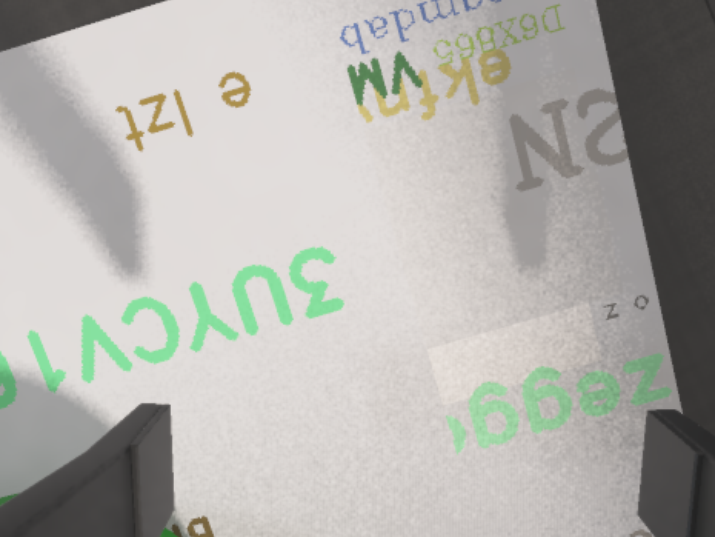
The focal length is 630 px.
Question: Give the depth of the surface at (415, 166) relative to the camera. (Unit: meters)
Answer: 0.166 m

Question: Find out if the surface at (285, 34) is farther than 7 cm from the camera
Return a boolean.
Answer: true

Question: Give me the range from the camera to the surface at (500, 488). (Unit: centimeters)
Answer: 18.4 cm

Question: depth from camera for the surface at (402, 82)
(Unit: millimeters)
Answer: 162 mm

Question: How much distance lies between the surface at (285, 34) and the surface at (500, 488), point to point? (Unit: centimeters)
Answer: 14.0 cm

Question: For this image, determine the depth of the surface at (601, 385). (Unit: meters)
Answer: 0.179 m

